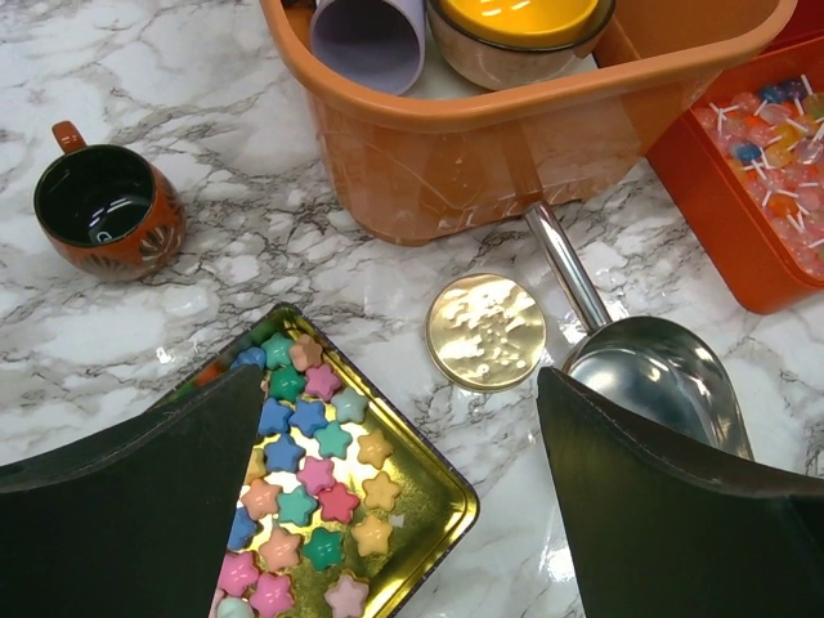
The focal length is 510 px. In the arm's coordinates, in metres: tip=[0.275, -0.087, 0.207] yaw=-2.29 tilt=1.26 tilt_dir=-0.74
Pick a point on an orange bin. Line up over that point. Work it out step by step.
Orange bin: pixel (421, 170)
Going straight down, the gripper lands at: (386, 451)
Gap right in the image ~ 0.015 m
Gap up in the image ~ 0.130 m
Image right, in the arm's axes = (cos(yaw), sin(yaw)) = (cos(-2.29), sin(-2.29)) = (-0.659, -0.752)
Image up, in the arm's axes = (-sin(yaw), cos(yaw)) = (0.752, -0.659)
Move = gap right * image right + gap up * image up = 0.015 * (-0.659, -0.752) + 0.130 * (0.752, -0.659) = (0.088, -0.097) m
Goal = tip + move = (0.275, -0.087) + (0.088, -0.097) = (0.363, -0.184) m
Distance to move = sqrt(0.088**2 + (-0.097)**2) = 0.131 m
Lined up to begin with (within 0.02 m)? 0.131 >= 0.02, so no
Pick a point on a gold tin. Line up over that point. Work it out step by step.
Gold tin: pixel (433, 514)
Going straight down, the gripper lands at: (386, 451)
Gap right in the image ~ 0.029 m
Gap up in the image ~ -0.037 m
Image right, in the arm's axes = (cos(yaw), sin(yaw)) = (cos(-2.29), sin(-2.29)) = (-0.659, -0.752)
Image up, in the arm's axes = (-sin(yaw), cos(yaw)) = (0.752, -0.659)
Move = gap right * image right + gap up * image up = 0.029 * (-0.659, -0.752) + (-0.037) * (0.752, -0.659) = (-0.047, 0.003) m
Goal = tip + move = (0.275, -0.087) + (-0.047, 0.003) = (0.228, -0.084) m
Distance to move = sqrt((-0.047)**2 + 0.003**2) = 0.047 m
Lined up to begin with (within 0.02 m)? 0.047 >= 0.02, so no
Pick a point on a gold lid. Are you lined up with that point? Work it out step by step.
Gold lid: pixel (484, 321)
Going straight down, the gripper lands at: (386, 451)
Gap right in the image ~ 0.067 m
Gap up in the image ~ 0.089 m
Image right, in the arm's axes = (cos(yaw), sin(yaw)) = (cos(-2.29), sin(-2.29)) = (-0.659, -0.752)
Image up, in the arm's axes = (-sin(yaw), cos(yaw)) = (0.752, -0.659)
Move = gap right * image right + gap up * image up = 0.067 * (-0.659, -0.752) + 0.089 * (0.752, -0.659) = (0.023, -0.109) m
Goal = tip + move = (0.275, -0.087) + (0.023, -0.109) = (0.298, -0.196) m
Distance to move = sqrt(0.023**2 + (-0.109)**2) = 0.111 m
Lined up (within 0.02 m)? 0.111 >= 0.02, so no
